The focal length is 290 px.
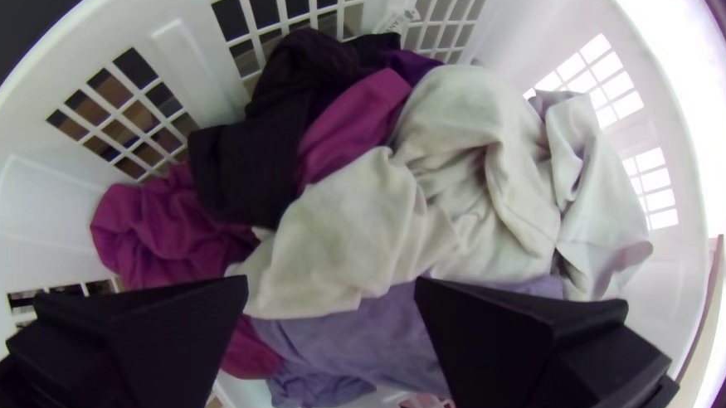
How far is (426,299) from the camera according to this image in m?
0.102

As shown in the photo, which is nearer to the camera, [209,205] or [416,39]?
[209,205]

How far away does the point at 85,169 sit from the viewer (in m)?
0.139

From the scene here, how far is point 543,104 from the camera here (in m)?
0.213

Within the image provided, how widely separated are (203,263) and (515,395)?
0.705ft

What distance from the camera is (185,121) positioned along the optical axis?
0.181m

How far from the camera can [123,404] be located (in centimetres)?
3.0

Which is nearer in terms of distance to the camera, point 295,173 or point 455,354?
point 455,354

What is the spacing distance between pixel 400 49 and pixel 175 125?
185mm

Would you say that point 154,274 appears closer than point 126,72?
No

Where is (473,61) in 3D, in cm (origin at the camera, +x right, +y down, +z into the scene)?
(13.4, -16.6, 29.0)

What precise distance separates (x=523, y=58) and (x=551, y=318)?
0.306 meters

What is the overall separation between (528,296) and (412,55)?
0.183m

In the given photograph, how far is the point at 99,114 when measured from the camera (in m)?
0.116

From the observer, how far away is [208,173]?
0.162 m

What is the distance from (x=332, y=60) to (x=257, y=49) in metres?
0.054

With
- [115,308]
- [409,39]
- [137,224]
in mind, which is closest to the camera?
[115,308]

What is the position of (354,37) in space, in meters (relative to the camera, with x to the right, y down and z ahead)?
(-0.003, -0.128, 0.194)

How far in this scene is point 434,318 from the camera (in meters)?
0.094

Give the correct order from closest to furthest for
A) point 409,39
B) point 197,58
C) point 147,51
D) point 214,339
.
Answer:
point 214,339 < point 147,51 < point 197,58 < point 409,39

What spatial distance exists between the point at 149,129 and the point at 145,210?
2.52 inches

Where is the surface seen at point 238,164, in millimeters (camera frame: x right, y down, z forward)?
(-73, -24, 157)

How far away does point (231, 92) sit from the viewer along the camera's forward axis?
0.603ft
